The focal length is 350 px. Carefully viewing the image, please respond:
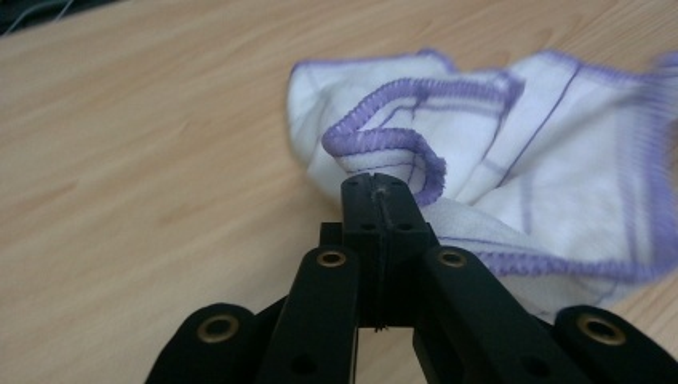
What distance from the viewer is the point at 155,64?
0.261m

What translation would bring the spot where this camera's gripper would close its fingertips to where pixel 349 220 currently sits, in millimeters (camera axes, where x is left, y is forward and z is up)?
(7, -28, 1)

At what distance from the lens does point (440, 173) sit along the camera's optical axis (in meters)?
0.137

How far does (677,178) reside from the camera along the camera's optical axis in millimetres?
187

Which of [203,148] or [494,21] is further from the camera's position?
[494,21]

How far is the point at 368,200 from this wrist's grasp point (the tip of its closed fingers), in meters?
0.019

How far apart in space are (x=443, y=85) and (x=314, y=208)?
0.337ft

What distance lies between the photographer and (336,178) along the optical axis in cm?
17.8

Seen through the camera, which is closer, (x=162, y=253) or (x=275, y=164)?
(x=162, y=253)

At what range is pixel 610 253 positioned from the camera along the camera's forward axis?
157 millimetres

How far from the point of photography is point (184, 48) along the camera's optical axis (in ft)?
0.891

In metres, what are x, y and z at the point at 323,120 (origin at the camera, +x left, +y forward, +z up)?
(0.008, 0.186, 0.038)

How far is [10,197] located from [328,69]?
0.202 metres

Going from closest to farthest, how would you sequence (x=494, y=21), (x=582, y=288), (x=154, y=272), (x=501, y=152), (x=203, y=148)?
(x=582, y=288) → (x=154, y=272) → (x=501, y=152) → (x=203, y=148) → (x=494, y=21)

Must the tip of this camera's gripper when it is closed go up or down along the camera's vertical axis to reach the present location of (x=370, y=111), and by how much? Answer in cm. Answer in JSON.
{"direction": "up", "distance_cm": 4.8}

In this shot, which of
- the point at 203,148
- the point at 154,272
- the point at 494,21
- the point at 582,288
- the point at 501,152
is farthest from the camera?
the point at 494,21

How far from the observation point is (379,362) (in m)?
0.143

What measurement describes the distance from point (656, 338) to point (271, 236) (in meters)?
0.175

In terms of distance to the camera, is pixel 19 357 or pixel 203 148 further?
pixel 203 148

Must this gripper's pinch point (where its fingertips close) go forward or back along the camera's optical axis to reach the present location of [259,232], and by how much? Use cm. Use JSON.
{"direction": "forward", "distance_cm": 6.5}

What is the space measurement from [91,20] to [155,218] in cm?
23.1

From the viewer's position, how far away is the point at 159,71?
0.844 feet

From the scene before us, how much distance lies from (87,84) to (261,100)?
0.438ft

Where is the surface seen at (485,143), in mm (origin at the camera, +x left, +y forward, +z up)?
(-81, 191, 27)

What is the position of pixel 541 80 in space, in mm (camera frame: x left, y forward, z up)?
(-125, 213, 69)

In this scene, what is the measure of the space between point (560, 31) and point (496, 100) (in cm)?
12.8

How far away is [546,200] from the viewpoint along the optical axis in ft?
0.566
